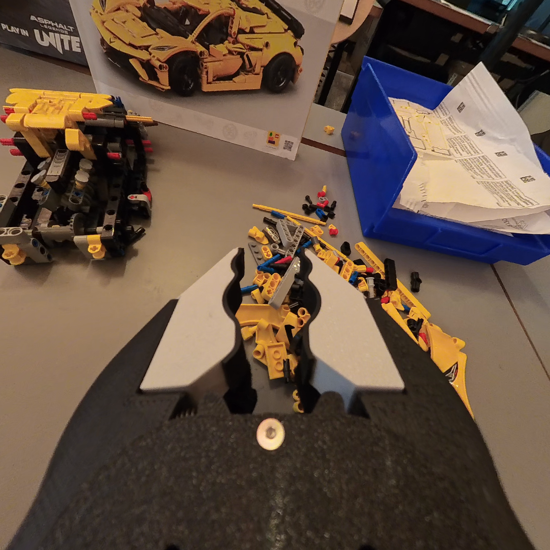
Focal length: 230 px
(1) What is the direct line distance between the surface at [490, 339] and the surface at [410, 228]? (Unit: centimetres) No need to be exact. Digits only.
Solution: 14
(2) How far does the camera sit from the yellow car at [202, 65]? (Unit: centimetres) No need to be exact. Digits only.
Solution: 26
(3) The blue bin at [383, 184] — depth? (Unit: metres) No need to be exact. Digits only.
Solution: 0.24
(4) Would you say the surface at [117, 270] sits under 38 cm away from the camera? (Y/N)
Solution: Y
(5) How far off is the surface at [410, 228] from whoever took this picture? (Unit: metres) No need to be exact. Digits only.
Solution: 0.24
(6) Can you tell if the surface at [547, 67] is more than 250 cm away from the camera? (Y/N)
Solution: N
